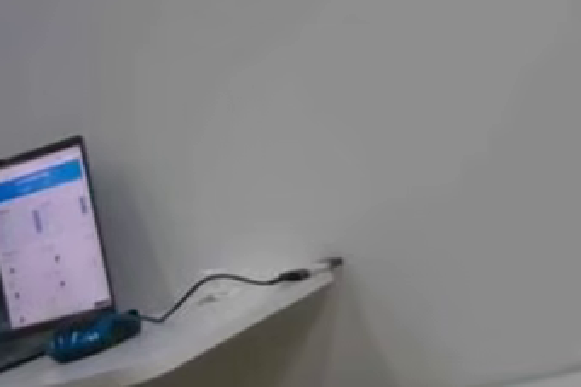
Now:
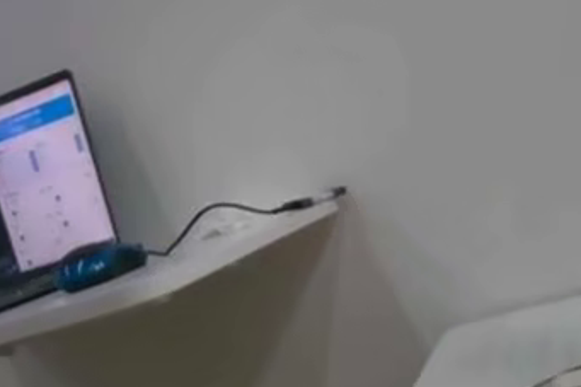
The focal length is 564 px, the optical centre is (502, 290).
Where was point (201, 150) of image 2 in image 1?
[203, 216]
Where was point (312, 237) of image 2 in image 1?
[306, 308]
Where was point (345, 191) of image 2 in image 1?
[341, 262]
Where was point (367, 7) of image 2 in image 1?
[373, 90]
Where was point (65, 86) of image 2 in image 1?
[76, 151]
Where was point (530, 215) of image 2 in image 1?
[523, 292]
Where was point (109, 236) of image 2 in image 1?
[105, 298]
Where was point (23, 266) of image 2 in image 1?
[14, 323]
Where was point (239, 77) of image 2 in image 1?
[245, 149]
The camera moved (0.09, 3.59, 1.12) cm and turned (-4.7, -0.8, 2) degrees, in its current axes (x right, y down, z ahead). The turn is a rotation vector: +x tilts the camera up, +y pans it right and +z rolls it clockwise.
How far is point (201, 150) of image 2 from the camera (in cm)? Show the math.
In image 1: (203, 216)
Lens distortion: small
Corrected for the turn = (203, 216) rotated by (4.7, 0.8, -2) degrees = (206, 180)
Disparity in y = 180 - 150 = 30 px
Pixels from centre = 180 - 290 = -110 px
Depth = (focal length * move down - pixels from centre * move ahead) / disparity = (564 * 3.59 - (-110) * 1.12) / 30 = (2024.76 - (-123.2)) / 30 = 2147.96 / 30 = 71.6 cm
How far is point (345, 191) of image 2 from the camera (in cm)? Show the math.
In image 1: (341, 262)
Lens distortion: small
Corrected for the turn = (341, 262) rotated by (4.7, 0.8, -2) degrees = (347, 221)
Disparity in y = 221 - 191 = 30 px
Pixels from centre = 221 - 290 = -69 px
Depth = (focal length * move down - pixels from centre * move ahead) / disparity = (564 * 3.59 - (-69) * 1.12) / 30 = (2024.76 - (-77.28)) / 30 = 2102.04 / 30 = 70.1 cm
